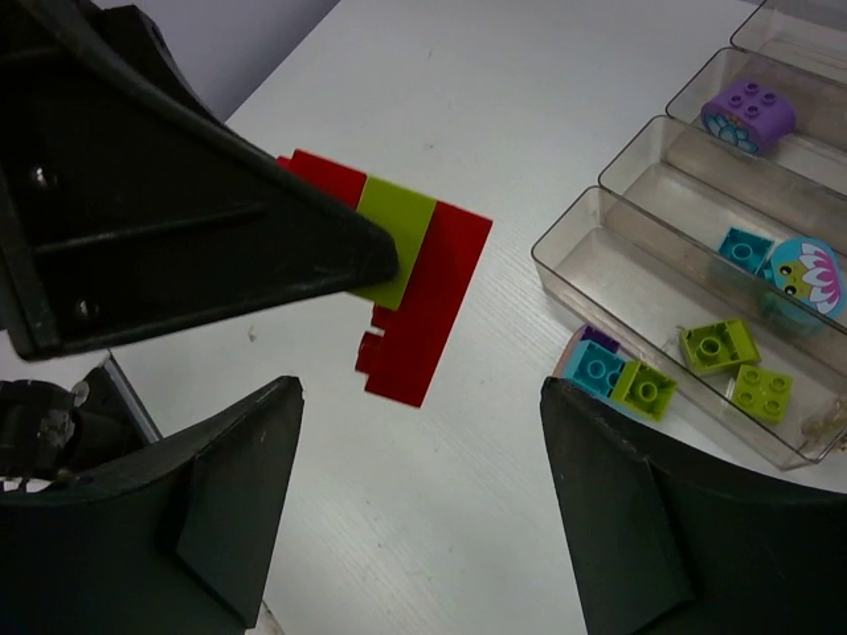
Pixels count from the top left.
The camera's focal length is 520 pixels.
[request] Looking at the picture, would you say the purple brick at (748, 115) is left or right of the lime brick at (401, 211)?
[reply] right
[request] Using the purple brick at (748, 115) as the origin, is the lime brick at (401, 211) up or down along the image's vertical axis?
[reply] down
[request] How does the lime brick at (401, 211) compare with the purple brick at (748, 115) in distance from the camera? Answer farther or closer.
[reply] closer
